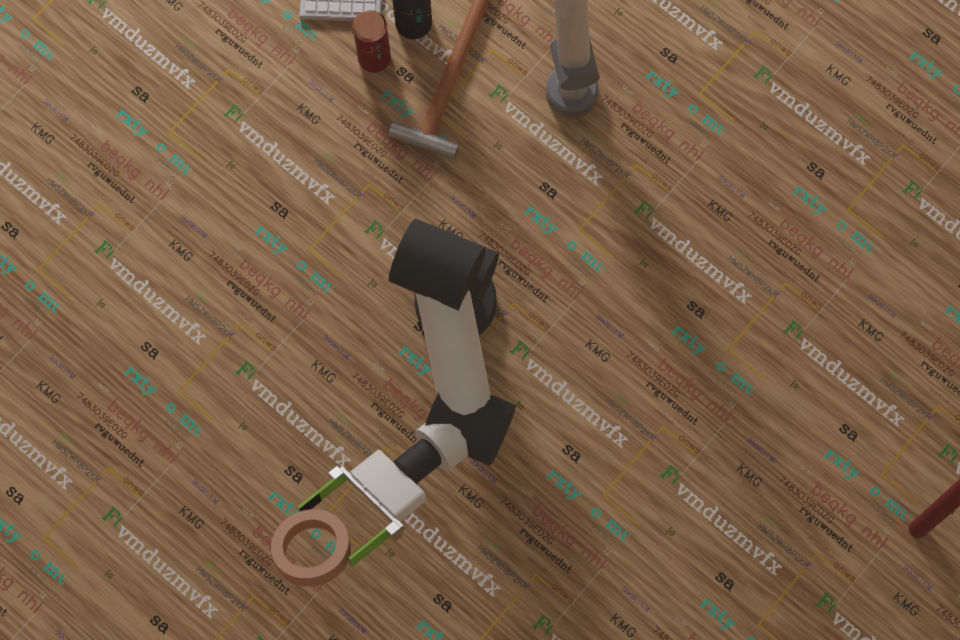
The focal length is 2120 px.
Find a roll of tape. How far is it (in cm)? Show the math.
Position in the image: (299, 525)
Opposite edges: (274, 560), (348, 535)
Apparent size = sqrt((348 - 274)^2 + (560 - 535)^2) = 78 px
Real size: about 10.7 cm
Depth = focal length * real size / apparent size = 2120 * 10.7 / 78 = 290.8 cm
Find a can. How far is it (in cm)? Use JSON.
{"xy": [372, 41], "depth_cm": 325.4}
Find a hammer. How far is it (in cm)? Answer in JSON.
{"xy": [443, 92], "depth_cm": 334.3}
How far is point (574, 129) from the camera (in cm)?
335.2
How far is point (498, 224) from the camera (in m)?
3.31
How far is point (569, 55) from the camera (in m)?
3.15
